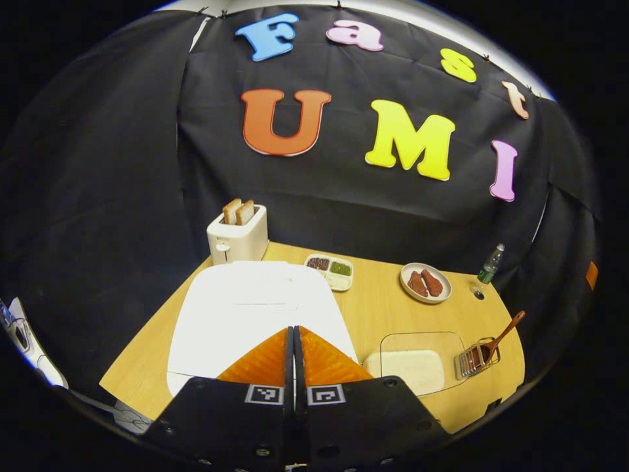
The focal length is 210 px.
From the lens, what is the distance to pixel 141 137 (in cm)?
42.3

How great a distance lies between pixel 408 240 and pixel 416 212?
0.134 m

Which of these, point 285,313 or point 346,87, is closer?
point 285,313

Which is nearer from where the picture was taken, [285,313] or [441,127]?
[285,313]

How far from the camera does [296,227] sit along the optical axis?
74.9 centimetres

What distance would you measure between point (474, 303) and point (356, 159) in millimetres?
667

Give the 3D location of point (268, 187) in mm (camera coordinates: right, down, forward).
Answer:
(-157, -189, 688)

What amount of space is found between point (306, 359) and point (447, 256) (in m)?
0.889

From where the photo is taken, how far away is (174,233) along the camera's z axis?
68.1cm

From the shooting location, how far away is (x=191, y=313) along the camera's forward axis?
0.631 ft

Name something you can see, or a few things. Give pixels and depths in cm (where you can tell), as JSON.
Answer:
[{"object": "white toaster", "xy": [238, 236], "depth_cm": 45.4}, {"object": "wooden spoon", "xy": [501, 334]}, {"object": "wire chopstick holder", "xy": [472, 360]}, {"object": "divided dish", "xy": [329, 270], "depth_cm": 60.6}, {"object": "white rice cooker", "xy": [252, 315], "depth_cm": 21.4}, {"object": "small bottle", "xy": [490, 265]}]

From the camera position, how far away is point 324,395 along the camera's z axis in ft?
0.195

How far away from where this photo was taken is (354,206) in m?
0.712

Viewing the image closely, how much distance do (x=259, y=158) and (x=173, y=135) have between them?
34.8cm

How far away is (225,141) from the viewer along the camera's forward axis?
60.9 centimetres

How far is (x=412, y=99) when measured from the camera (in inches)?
20.18

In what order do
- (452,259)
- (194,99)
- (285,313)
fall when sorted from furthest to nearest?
1. (452,259)
2. (194,99)
3. (285,313)

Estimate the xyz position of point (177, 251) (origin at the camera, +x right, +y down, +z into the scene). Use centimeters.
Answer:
(-55.0, 6.9, 71.3)
